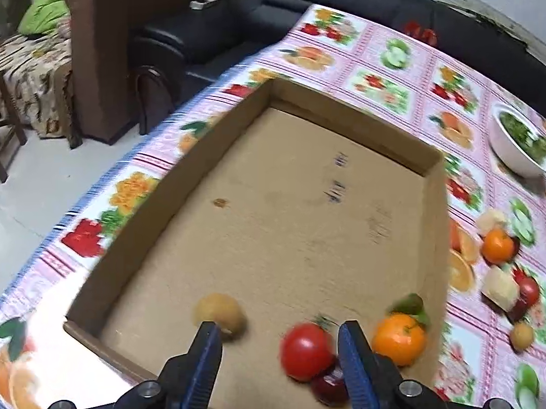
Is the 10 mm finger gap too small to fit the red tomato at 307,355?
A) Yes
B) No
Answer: A
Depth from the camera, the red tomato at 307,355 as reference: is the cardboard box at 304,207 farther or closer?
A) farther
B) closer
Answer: A
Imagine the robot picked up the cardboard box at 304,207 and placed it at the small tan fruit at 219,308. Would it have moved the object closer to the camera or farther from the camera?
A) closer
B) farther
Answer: A
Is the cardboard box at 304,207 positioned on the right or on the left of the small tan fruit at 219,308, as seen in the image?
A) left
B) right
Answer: B
